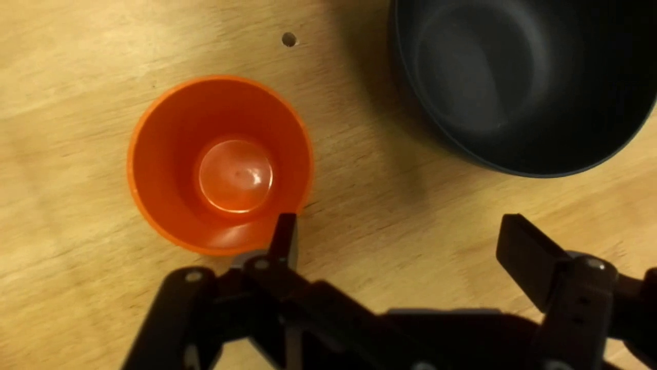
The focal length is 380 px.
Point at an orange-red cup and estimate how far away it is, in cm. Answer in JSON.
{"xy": [219, 153], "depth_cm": 23.7}
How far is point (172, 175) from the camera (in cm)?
20.8
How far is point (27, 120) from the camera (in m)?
0.227
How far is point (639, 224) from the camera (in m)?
0.293
